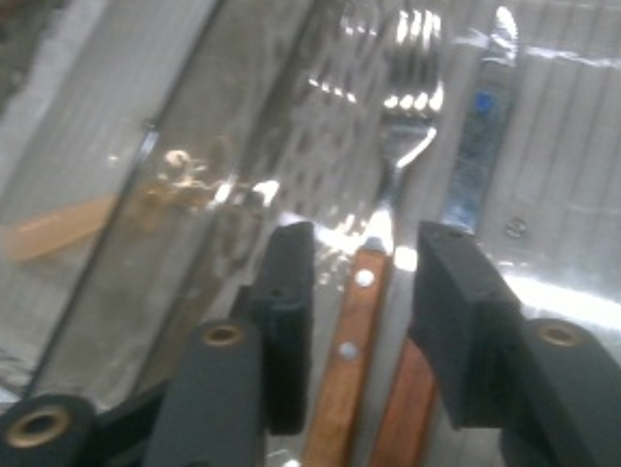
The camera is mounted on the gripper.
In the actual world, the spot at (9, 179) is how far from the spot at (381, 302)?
21.8 centimetres.
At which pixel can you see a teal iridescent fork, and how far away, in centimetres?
I can't find the teal iridescent fork in this picture.
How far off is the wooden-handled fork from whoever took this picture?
20.7 centimetres.
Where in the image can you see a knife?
(480, 132)
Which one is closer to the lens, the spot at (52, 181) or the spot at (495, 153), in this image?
The spot at (495, 153).
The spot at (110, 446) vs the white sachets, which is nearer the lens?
I can't spot any white sachets.
